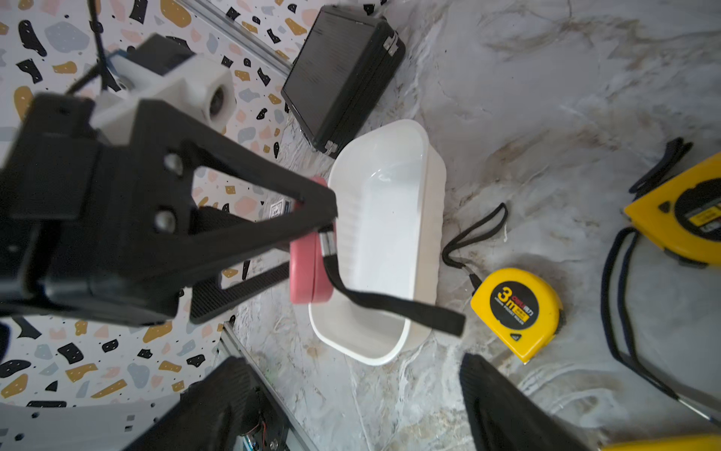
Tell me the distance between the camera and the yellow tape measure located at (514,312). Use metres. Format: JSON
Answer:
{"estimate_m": 0.197}
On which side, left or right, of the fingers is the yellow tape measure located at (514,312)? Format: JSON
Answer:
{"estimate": "right"}
